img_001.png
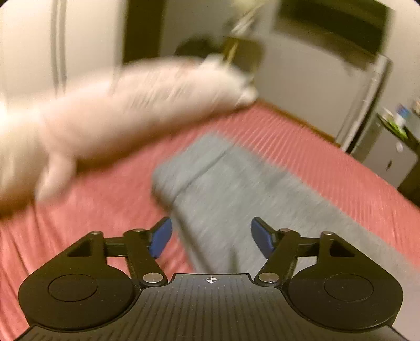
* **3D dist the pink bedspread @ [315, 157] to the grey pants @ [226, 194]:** 27.0 cm.
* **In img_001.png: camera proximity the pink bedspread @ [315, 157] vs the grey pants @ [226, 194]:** The grey pants.
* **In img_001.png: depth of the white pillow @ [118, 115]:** 23.8 cm.
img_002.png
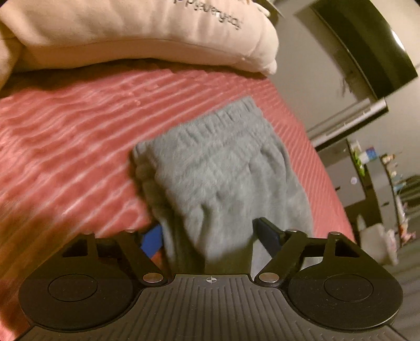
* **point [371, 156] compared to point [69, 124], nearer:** Point [69, 124].
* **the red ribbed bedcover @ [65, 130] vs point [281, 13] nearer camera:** The red ribbed bedcover @ [65, 130].
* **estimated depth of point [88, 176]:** 12.3 cm.
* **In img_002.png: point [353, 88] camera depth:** 130.3 cm.
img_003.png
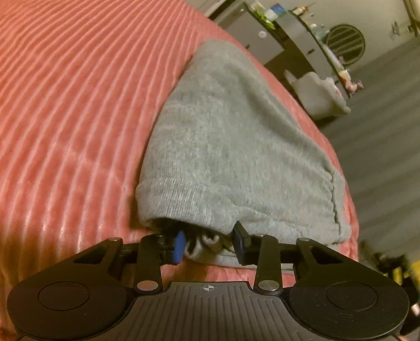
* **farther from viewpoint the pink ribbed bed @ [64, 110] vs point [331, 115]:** Point [331, 115].
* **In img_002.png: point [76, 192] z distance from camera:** 11.3 cm.
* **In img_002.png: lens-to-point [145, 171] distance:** 14.4 cm.
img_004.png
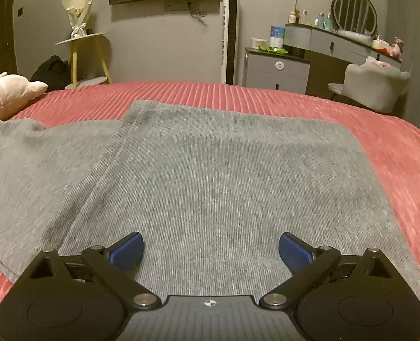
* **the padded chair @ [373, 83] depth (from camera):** 104.0 cm.
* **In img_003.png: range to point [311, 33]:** 116.0 cm.
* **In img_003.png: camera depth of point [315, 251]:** 8.0 cm.
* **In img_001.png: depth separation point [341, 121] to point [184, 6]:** 26.2 cm.
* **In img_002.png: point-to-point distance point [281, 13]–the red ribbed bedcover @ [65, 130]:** 196.3 cm.
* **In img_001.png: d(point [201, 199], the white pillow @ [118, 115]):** 15.6 cm.
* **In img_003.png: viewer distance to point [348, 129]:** 155.6 cm.
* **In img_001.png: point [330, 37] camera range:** 118.7 cm.
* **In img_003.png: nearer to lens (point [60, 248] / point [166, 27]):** Point [60, 248].
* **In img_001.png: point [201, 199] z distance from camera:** 22.8 cm.
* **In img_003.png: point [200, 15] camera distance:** 41.2 cm.
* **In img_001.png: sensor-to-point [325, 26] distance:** 110.9 cm.
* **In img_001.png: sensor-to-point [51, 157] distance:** 19.3 cm.
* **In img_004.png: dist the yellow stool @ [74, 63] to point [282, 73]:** 157.2 cm.
